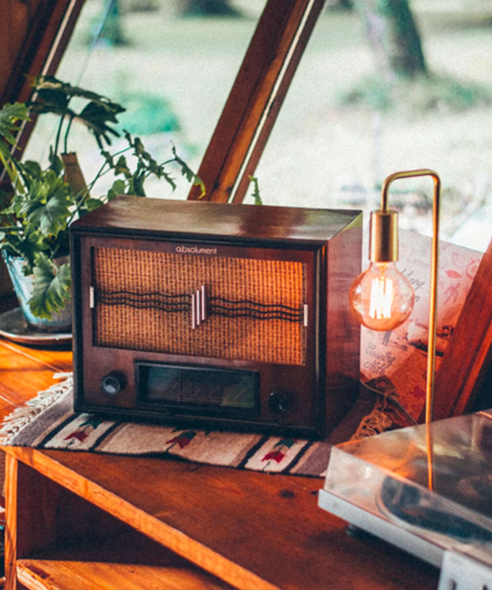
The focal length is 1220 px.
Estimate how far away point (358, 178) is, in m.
2.56
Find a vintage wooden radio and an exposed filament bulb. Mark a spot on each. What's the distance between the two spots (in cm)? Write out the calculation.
Vintage wooden radio: at (215, 314), depth ≈ 193.1 cm
Exposed filament bulb: at (381, 297), depth ≈ 172.0 cm
Gap in the image plane ≈ 24.2 cm
Depth gap = 193.1 - 172.0 = 21.1 cm
Straight-line distance = sqrt(gap in the image plane^2 + depth gap^2) = sqrt(24.2^2 + 21.1^2) = 32.1 cm
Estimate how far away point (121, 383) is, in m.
1.99
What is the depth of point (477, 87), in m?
2.37
